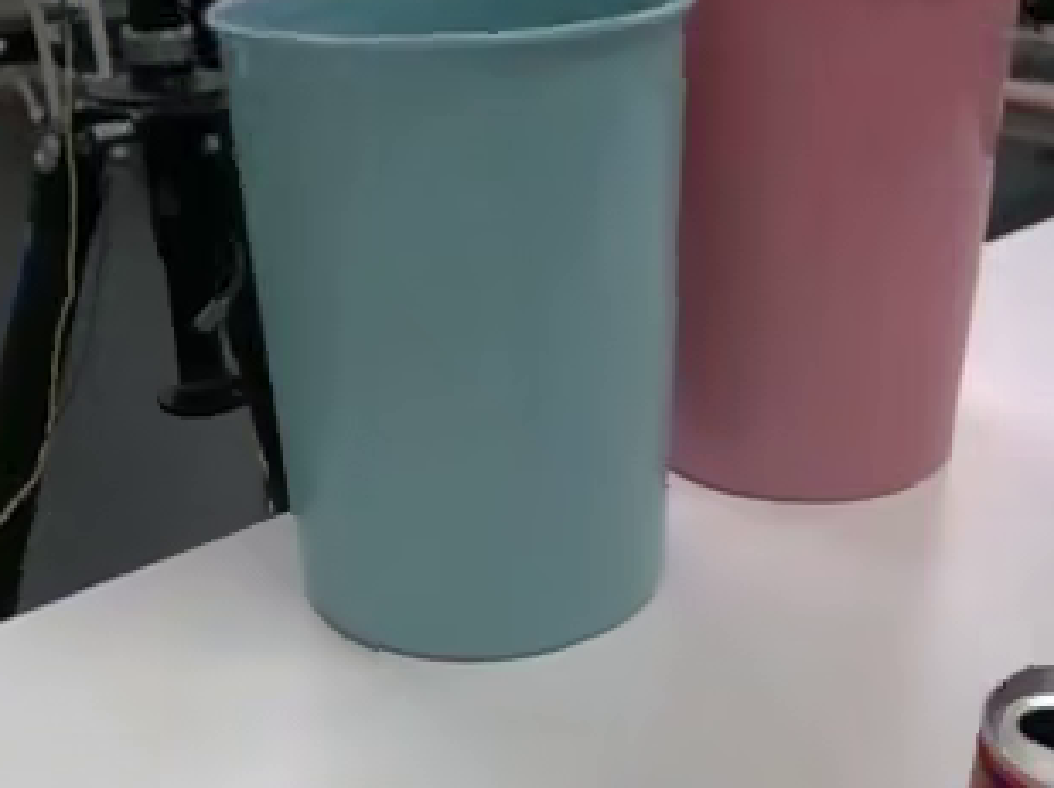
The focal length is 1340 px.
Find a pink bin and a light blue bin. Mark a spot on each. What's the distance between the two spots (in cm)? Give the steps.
Pink bin: pixel (840, 131), depth ≈ 50.7 cm
Light blue bin: pixel (465, 254), depth ≈ 41.4 cm
Offset in the image plane ≈ 15.2 cm
Depth offset = 50.7 - 41.4 = 9.3 cm
Distance = √(offset in the image plane² + depth offset²) = √(15.2² + 9.3²) = 17.8 cm
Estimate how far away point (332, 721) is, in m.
0.469
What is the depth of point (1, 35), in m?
5.267
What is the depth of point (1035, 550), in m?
0.550
